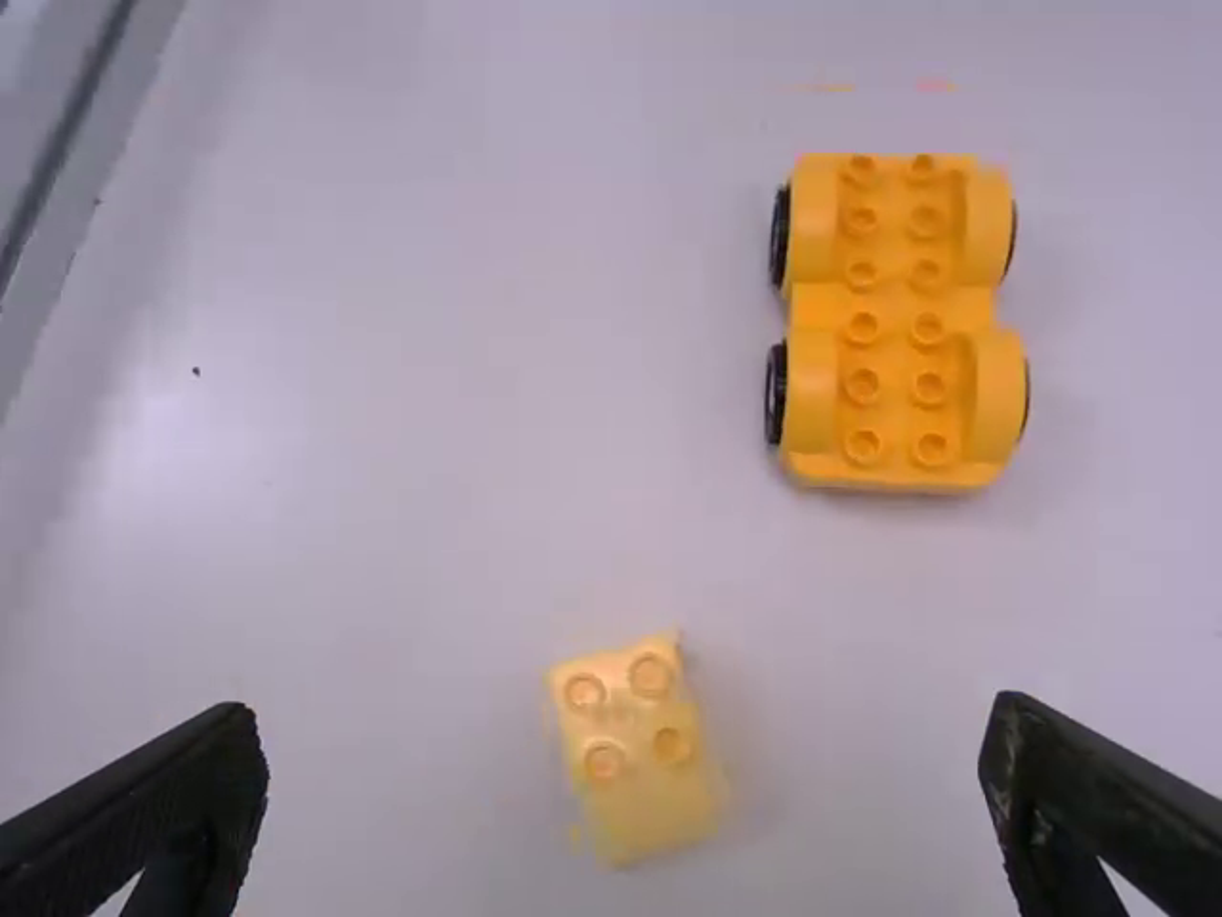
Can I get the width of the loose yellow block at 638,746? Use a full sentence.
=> The loose yellow block at 638,746 is approximately 3 cm in width.
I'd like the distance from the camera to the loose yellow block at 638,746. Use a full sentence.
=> Along the camera's viewing axis, the loose yellow block at 638,746 is 17 cm out.
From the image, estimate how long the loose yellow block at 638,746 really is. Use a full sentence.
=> The overall length of the loose yellow block at 638,746 works out to 5 cm.
